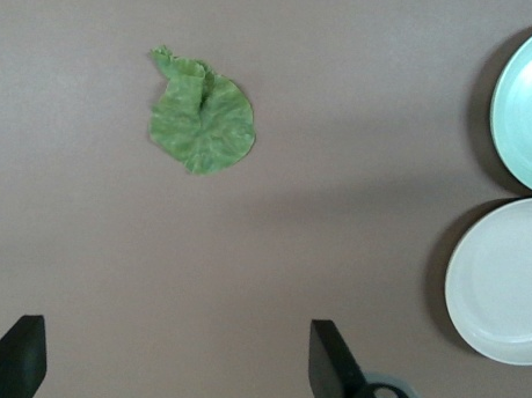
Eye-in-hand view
1. How much lateral travel brings the tool tip in line with the green lettuce at pixel [203, 116]?
Roughly 0.6 centimeters right.
2. Give the vertical distance between the gripper's pointing direction and the green lettuce at pixel [203, 116] in the hand-mounted camera view.
9.3 centimeters up relative to the gripper axis.
3. By how much should the gripper move forward to bring its tips level with the green lettuce at pixel [203, 116]?
33.3 centimeters.
